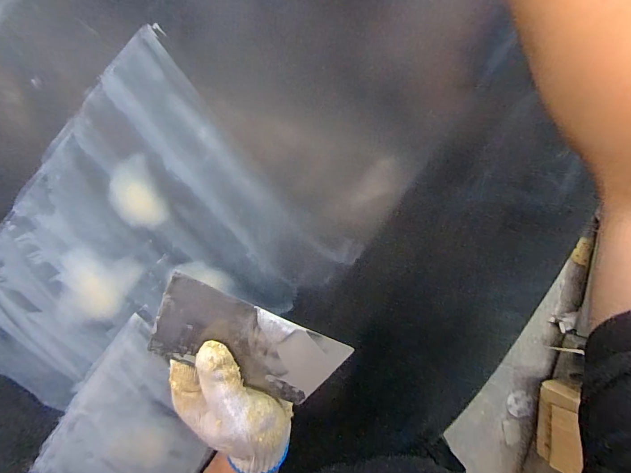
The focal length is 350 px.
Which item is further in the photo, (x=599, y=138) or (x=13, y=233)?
(x=13, y=233)

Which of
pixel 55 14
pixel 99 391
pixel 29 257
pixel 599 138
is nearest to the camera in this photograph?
pixel 599 138

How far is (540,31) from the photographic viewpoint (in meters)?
0.22

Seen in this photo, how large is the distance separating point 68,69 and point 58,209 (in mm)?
126

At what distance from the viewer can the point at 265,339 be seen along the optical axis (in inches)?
9.55

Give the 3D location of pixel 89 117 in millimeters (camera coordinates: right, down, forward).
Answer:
(-207, -109, 303)

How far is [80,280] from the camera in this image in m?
0.32

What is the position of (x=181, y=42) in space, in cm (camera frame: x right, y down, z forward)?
(-12.2, -17.6, 30.8)

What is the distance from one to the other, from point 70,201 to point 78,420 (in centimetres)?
23.4

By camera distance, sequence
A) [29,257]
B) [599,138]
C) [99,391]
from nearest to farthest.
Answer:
[599,138], [29,257], [99,391]

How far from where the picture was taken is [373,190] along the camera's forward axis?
350 mm

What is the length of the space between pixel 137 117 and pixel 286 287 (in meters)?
0.21

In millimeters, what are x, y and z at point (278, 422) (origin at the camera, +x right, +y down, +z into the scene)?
(-30, 146, 275)

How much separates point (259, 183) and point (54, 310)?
0.24m

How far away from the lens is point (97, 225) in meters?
0.32

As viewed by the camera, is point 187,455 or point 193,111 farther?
point 187,455

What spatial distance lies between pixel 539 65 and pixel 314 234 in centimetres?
20.9

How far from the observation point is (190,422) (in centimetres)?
26.0

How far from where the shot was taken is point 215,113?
1.059 feet

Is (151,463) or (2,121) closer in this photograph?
(2,121)

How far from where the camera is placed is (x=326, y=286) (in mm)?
361

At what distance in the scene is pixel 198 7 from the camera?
1.005 ft
